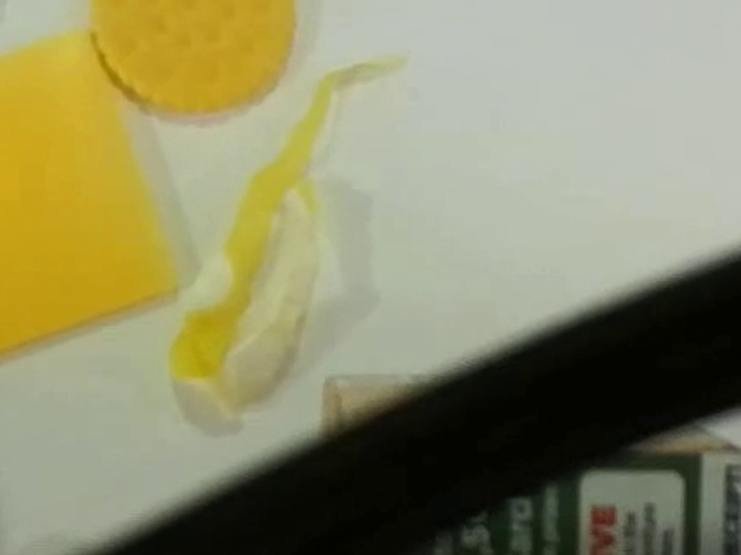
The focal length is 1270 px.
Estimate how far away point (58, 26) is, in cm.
29.8
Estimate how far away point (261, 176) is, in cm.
30.2
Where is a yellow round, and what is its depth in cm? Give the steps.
Location: (195, 9)
Edges: (89, 10), (295, 10)
Span in the image = 295 - 89 = 206 px
Real span ≈ 4.8 cm
Distance from the camera = focal length * real span / span in the image = 1270 * 4.8 / 206 = 29.6 cm
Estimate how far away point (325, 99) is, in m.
0.302
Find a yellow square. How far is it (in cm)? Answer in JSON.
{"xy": [9, 208], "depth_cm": 29.6}
